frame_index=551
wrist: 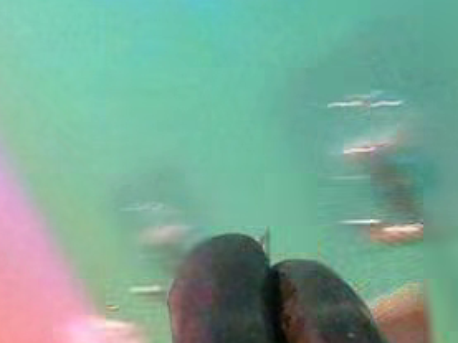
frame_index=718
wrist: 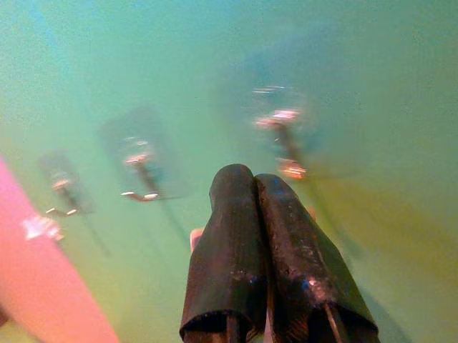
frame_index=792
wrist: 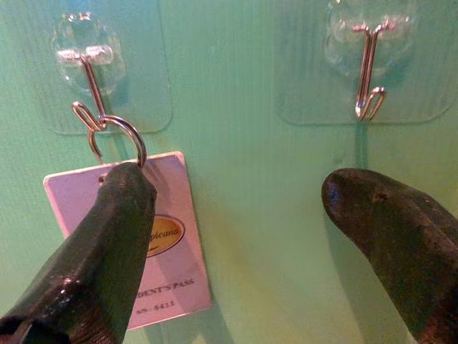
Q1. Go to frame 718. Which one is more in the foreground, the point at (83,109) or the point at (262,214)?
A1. The point at (262,214)

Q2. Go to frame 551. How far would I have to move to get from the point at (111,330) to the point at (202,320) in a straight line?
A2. 23.1 cm

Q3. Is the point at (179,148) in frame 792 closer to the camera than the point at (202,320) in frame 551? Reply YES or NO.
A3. NO

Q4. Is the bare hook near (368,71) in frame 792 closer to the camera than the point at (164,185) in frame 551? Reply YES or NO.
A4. YES

